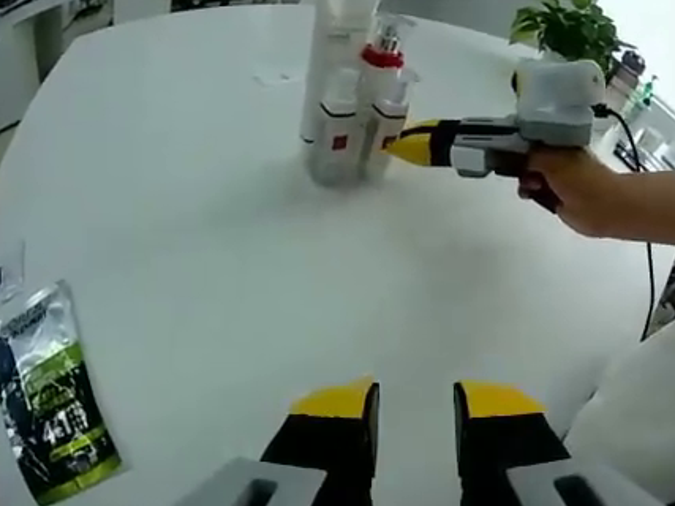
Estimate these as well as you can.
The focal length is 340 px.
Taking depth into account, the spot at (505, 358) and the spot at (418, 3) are 331.3 cm apart.
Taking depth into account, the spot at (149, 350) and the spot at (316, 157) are 22.4 cm apart.
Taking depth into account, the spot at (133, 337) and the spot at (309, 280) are 14.5 cm apart.
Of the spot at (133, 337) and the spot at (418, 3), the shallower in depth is the spot at (133, 337).
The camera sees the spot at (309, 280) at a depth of 25.9 cm.
